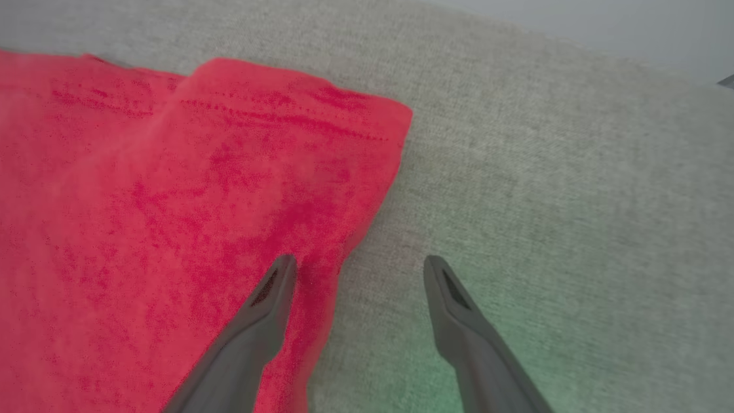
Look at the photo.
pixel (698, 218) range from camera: 14.2 cm.
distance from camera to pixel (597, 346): 12.7 cm.
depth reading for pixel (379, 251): 13.2 cm.
